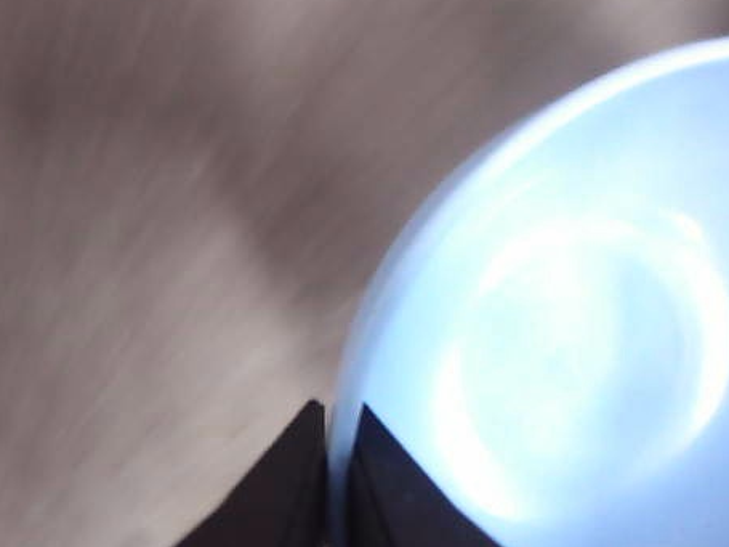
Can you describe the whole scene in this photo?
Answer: A dark gripper at the bottom of the frame has its two jaws on either side of the rim of a glossy, pale blue, bowl-like container. The container fills much of the right side and is cut off by the edge of the photo. Behind it is a blurred, brownish-grey surface.
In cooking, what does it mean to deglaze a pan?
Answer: It means adding liquid to a hot pan to loosen and dissolve the browned bits stuck to the bottom.
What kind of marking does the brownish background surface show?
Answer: It shows blurry streaks with darker and lighter patches.
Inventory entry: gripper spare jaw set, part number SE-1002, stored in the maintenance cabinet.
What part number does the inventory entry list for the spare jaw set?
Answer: The listed part number is SE-1002.
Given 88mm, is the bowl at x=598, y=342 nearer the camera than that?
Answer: no
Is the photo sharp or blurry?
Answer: Blurry
